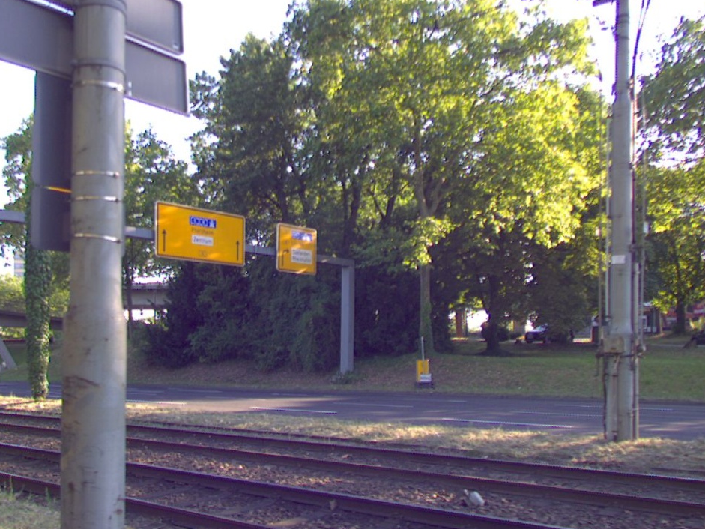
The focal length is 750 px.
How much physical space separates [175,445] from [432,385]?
19805mm

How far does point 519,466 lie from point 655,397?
18681 millimetres

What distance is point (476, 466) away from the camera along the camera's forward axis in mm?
9964

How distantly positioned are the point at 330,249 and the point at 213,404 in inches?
735

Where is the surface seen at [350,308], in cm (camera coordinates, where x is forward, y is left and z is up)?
(3608, 14, -207)

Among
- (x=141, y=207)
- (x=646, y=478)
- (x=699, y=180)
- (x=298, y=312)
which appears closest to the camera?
(x=646, y=478)

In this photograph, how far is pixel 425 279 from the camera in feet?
120

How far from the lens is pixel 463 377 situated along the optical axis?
33535mm

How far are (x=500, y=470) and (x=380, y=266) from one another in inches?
1155

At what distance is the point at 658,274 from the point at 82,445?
59172 millimetres

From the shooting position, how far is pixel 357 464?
10531 millimetres

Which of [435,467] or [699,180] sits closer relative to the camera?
[435,467]

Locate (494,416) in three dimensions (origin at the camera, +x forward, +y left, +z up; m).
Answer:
(19.51, -3.60, -3.80)

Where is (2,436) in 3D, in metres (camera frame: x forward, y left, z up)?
(13.38, 6.66, -3.16)

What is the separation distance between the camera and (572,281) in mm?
42573

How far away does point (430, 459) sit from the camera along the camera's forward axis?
408 inches

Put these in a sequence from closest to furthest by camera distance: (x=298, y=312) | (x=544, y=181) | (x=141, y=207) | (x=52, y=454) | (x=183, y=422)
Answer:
1. (x=52, y=454)
2. (x=183, y=422)
3. (x=544, y=181)
4. (x=298, y=312)
5. (x=141, y=207)

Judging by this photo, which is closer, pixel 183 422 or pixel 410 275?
pixel 183 422

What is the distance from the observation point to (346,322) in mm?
35944

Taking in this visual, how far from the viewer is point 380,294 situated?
3780cm

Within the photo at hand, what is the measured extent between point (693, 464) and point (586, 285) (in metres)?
31.9

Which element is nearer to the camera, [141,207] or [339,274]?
[339,274]

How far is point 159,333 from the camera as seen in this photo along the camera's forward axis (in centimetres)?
4501
